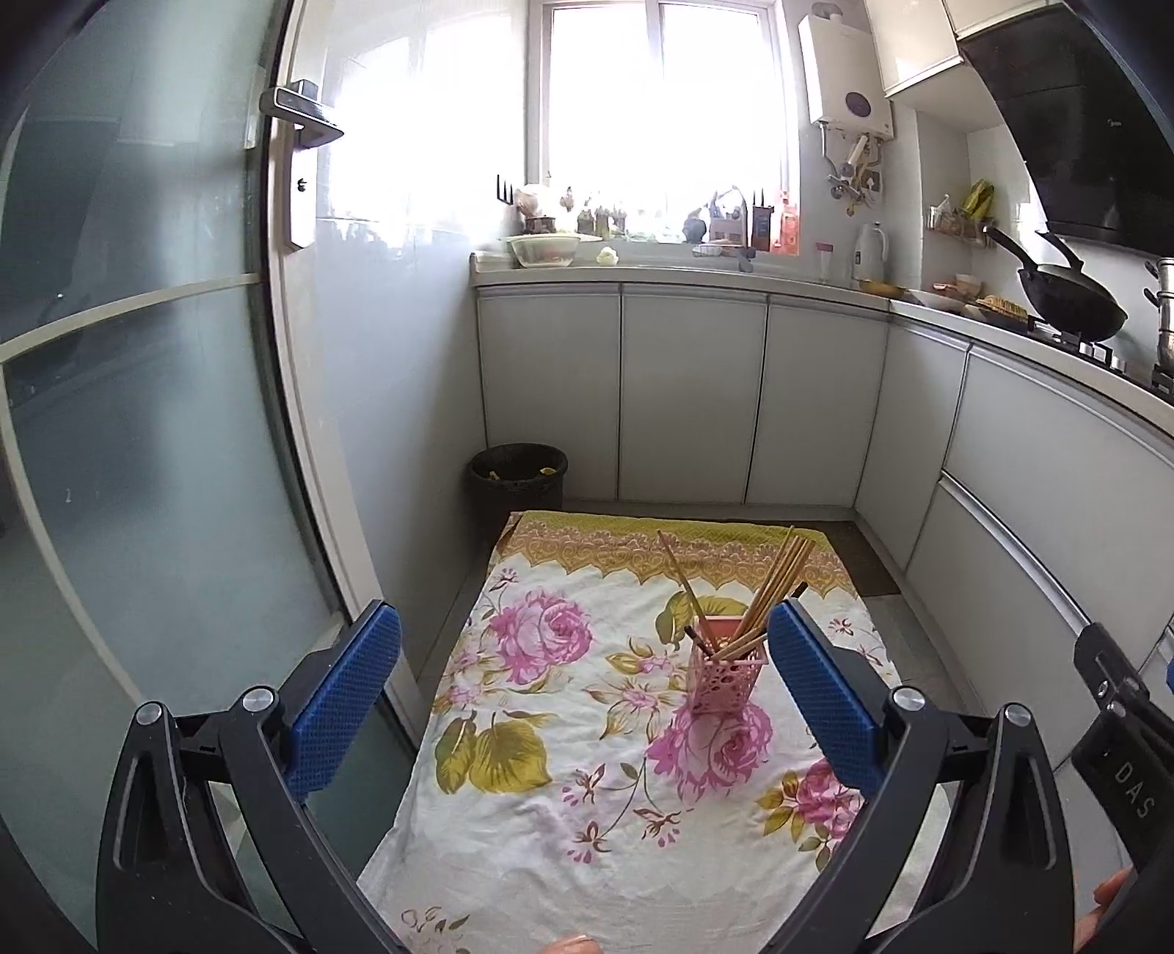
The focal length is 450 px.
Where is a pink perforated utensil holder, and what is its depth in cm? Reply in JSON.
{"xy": [719, 687], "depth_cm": 45.7}
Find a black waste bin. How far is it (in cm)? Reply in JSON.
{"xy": [519, 488], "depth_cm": 105.4}
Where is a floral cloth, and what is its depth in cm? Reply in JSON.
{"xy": [569, 800], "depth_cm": 37.9}
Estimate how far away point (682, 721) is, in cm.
47.2
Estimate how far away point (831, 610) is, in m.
0.62
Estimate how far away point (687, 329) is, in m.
1.15
